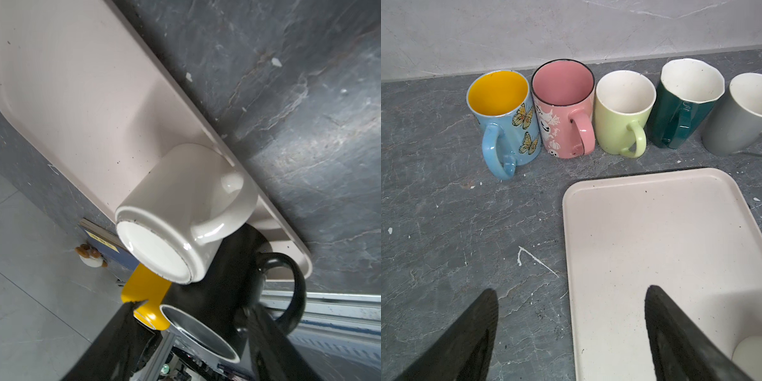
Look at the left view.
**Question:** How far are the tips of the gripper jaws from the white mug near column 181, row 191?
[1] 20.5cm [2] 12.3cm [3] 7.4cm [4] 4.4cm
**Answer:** [3]

